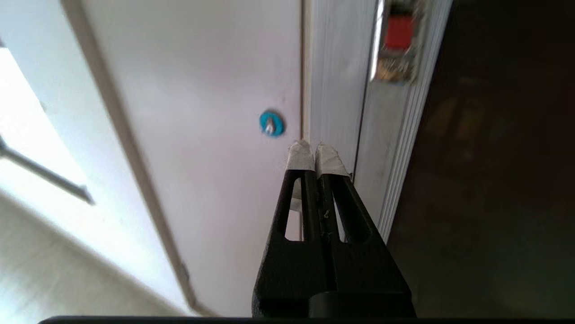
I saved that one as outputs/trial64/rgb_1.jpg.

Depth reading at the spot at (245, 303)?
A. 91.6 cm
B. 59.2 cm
A
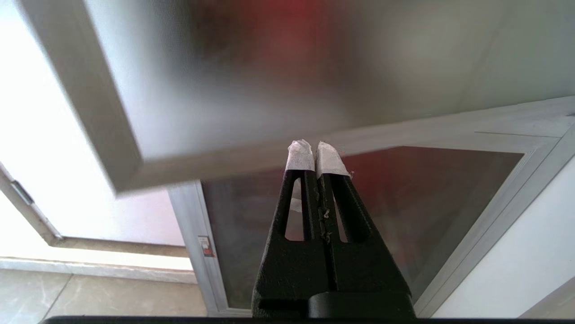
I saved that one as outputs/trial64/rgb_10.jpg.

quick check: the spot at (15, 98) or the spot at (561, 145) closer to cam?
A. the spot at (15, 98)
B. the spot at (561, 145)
B
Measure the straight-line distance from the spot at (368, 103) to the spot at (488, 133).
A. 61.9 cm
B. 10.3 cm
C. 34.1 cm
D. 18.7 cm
D
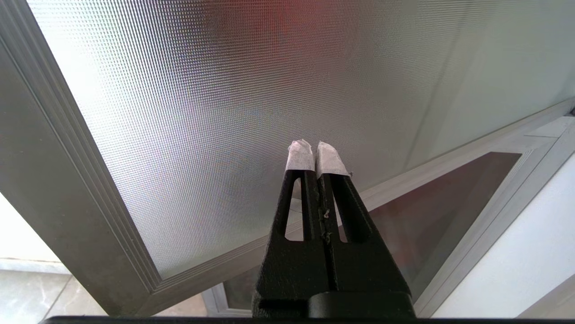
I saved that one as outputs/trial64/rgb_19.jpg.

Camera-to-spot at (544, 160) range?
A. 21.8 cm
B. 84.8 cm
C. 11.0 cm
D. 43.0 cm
D
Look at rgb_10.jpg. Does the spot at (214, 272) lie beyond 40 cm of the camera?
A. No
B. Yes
B
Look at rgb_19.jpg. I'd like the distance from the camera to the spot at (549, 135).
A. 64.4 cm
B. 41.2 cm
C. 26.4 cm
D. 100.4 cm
B
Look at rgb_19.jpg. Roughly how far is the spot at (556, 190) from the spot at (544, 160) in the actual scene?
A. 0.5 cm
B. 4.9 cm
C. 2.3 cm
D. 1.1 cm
B
